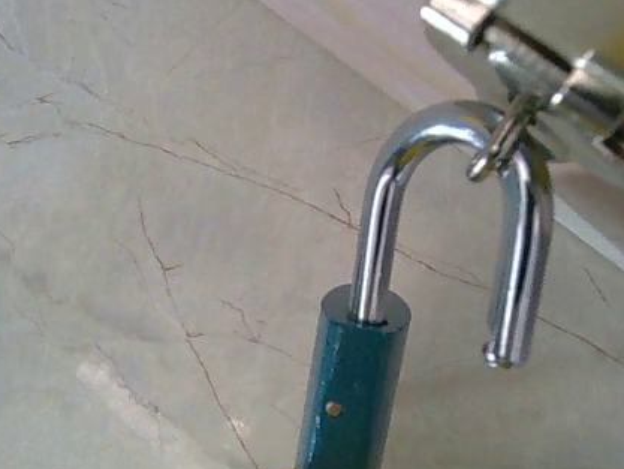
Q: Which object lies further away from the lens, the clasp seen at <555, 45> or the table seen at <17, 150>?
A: The table.
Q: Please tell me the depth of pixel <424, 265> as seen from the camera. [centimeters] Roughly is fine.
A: 11 cm.
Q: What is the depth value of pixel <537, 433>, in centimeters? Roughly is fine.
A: 10 cm.
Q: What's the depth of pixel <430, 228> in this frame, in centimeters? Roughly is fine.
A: 11 cm.
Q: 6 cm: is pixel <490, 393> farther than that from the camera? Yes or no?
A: Yes.
